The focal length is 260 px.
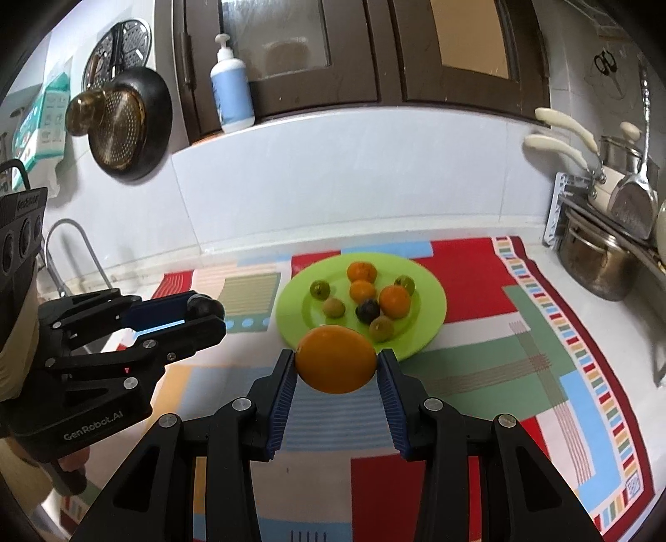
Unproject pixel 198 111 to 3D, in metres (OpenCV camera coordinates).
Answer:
(-0.259, -0.328, 0.344)

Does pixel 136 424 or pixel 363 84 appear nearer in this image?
pixel 136 424

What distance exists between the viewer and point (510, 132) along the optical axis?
1.011 feet

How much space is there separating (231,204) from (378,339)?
0.328 metres

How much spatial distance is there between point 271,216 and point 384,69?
1.083 ft

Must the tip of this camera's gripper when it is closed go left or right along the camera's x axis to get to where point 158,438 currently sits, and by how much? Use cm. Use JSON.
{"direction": "left", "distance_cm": 5.6}

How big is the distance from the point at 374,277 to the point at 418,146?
0.725ft

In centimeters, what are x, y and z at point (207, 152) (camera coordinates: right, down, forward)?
(-21.2, -22.0, 34.1)

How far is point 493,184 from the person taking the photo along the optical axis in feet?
1.220

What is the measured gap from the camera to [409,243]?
425 millimetres

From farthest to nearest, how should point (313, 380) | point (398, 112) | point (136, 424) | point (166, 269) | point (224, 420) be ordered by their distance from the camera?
1. point (166, 269)
2. point (398, 112)
3. point (136, 424)
4. point (313, 380)
5. point (224, 420)

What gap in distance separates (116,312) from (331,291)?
0.925ft

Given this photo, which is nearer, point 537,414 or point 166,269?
point 537,414

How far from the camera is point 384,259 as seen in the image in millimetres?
393

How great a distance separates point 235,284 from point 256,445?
0.386 m

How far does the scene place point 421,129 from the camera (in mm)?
326

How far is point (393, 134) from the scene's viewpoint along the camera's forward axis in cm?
33.4

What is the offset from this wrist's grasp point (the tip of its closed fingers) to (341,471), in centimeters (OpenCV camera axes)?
(0.3, 11.9, 4.6)

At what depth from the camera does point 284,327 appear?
11.84 inches

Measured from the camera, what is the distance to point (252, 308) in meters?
0.364

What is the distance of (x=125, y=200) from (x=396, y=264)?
1.788ft

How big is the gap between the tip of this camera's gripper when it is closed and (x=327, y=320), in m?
0.192

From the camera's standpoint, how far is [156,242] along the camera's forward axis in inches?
17.21

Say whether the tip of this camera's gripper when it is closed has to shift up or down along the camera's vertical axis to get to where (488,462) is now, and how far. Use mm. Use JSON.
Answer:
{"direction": "down", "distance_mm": 19}

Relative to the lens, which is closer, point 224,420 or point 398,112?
point 224,420

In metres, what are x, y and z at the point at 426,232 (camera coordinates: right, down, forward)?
(0.155, -0.093, 0.417)

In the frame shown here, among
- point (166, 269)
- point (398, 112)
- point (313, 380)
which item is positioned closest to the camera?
point (313, 380)
